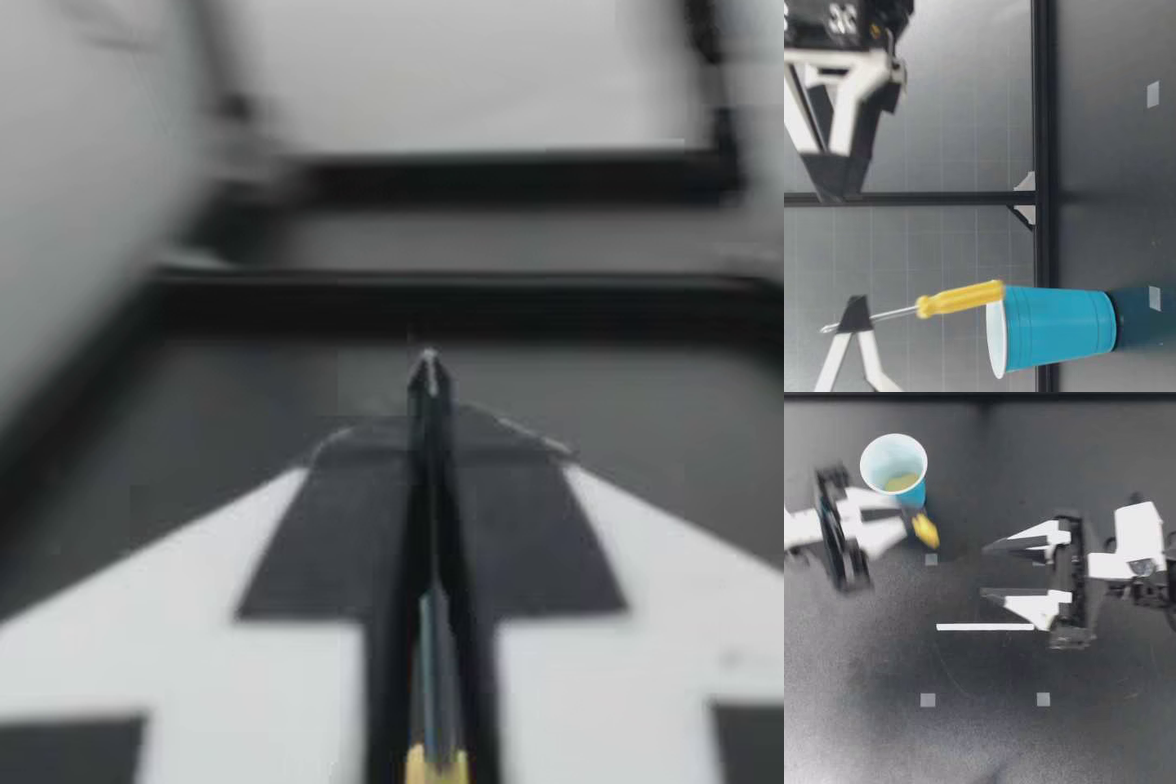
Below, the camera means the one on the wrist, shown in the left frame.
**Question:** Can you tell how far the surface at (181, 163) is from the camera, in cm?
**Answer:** Its depth is about 81.4 centimetres.

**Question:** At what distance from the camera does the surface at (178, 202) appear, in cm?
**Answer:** 81.1 centimetres.

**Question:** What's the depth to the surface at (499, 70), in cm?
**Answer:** Maybe 88.5 centimetres.

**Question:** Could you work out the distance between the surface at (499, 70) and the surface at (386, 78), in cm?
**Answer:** Just about 7.3 centimetres.

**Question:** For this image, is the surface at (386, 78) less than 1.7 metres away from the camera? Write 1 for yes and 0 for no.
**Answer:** 1

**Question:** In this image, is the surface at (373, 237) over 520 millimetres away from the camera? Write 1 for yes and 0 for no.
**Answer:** 1

